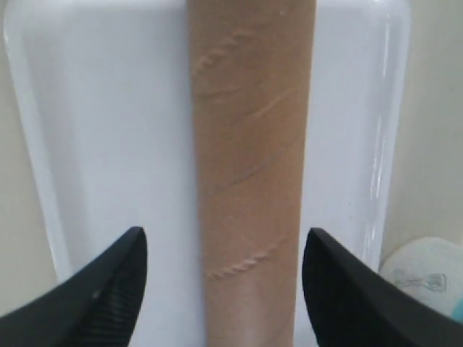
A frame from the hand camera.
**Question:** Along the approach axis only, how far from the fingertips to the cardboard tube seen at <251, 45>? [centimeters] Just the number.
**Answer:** 4.0

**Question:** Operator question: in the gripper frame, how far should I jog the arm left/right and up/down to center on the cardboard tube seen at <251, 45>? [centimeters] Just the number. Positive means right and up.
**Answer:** [0.9, 6.5]

